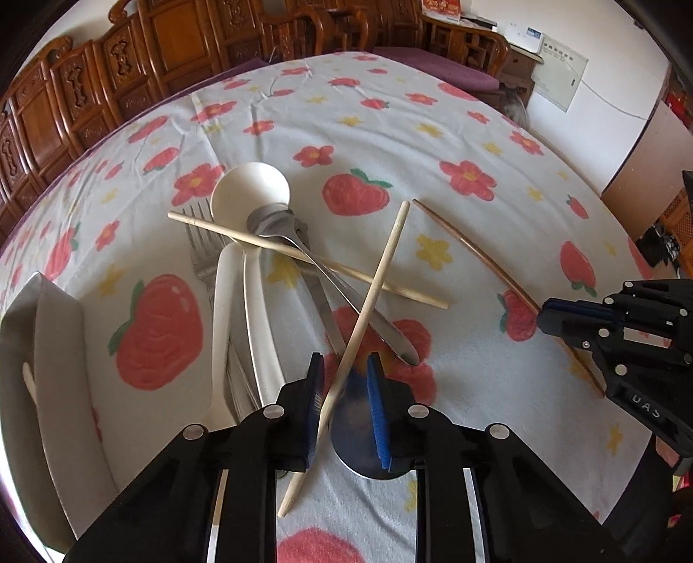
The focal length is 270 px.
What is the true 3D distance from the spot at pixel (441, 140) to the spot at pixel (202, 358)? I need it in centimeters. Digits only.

28

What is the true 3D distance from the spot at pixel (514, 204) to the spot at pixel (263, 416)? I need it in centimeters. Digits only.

24

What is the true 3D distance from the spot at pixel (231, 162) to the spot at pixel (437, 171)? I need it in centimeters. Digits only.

19

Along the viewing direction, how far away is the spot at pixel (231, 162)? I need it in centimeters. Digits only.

21

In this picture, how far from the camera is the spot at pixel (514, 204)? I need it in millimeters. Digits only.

191

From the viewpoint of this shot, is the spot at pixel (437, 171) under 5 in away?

no

